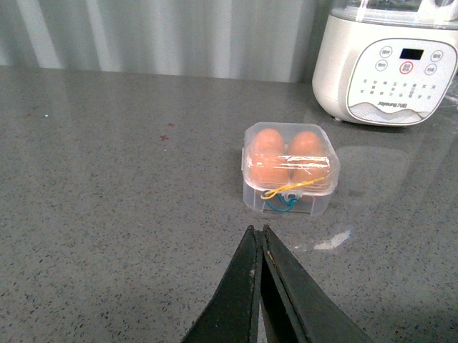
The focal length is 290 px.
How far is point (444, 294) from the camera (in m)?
0.236
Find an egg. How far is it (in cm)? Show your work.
Location: (268, 167)
Opposite edges: (249, 168), (288, 168)
Size in pixels = 288 - 249 = 39 px
True size ~ 4.0 cm
Depth = focal length * true size / size in pixels = 290 * 4.0 / 39 = 29.7 cm
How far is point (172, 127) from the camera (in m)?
0.466
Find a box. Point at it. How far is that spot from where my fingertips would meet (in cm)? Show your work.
Where the fingertips would meet: at (253, 236), depth ~ 10.2 cm
Box: at (290, 161), depth ~ 28.8 cm
Forward = object depth - fingertip depth = 28.8 - 10.2 = 18.6 cm
Right of the fingertips ~ 5.3 cm
Down from the fingertips ~ -3.6 cm
Distance = sqrt(forward**2 + right**2 + down**2) = sqrt(18.6**2 + 5.3**2 + (-3.6)**2) = 19.7 cm
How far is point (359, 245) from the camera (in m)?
0.276
